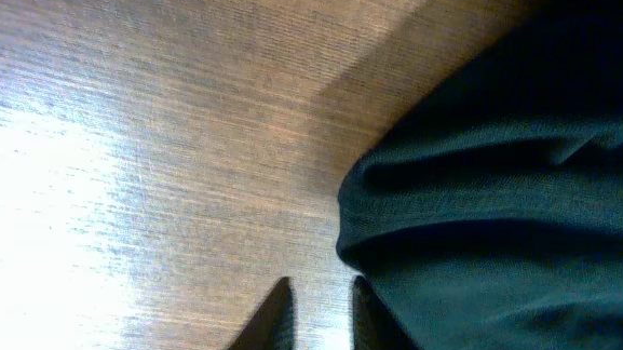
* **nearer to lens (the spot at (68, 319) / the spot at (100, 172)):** spot at (100, 172)
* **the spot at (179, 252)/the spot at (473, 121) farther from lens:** spot at (179, 252)
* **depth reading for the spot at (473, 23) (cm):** 11
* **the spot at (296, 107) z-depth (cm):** 12
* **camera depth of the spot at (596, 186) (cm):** 12
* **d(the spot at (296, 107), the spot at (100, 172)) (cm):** 8
